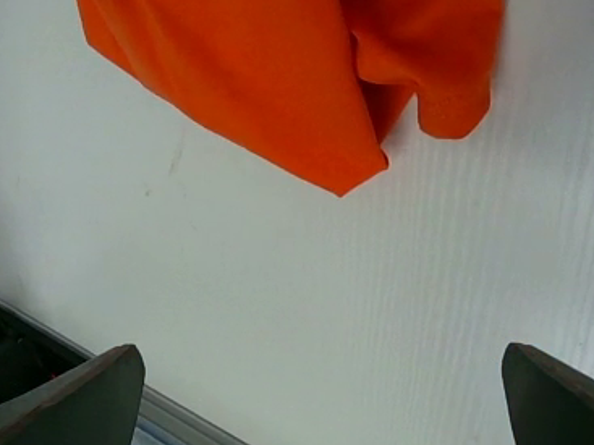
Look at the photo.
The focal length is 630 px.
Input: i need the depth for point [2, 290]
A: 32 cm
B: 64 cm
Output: B
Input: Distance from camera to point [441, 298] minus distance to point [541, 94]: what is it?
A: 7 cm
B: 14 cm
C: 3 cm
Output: A
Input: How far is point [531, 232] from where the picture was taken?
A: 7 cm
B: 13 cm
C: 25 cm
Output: C
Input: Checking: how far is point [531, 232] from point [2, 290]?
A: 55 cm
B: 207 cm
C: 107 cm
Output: A
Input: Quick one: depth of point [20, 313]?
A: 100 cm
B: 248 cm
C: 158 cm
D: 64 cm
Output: D
